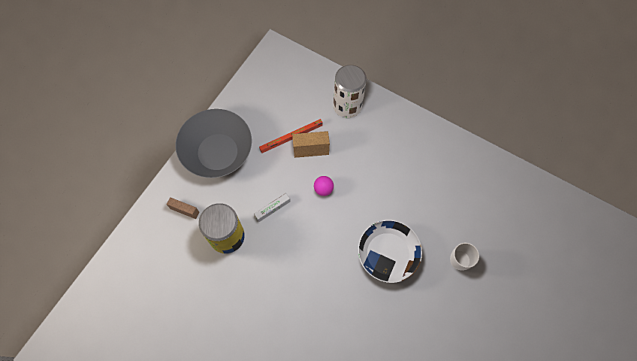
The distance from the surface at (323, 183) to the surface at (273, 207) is 11cm.
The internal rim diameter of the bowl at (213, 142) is 16cm.
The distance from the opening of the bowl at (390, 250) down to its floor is 3cm.
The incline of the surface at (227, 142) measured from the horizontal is 0 degrees.
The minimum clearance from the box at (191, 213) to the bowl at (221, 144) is 6cm.
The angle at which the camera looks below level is 69 degrees.
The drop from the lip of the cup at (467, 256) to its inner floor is 5cm.
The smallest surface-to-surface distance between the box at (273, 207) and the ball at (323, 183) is 5cm.
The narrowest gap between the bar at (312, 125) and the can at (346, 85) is 4cm.
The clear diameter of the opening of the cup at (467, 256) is 5cm.
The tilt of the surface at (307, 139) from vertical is 90 degrees.
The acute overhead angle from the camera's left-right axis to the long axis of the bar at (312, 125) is 27 degrees.
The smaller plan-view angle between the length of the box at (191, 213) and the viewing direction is 69 degrees.
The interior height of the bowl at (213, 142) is 5cm.
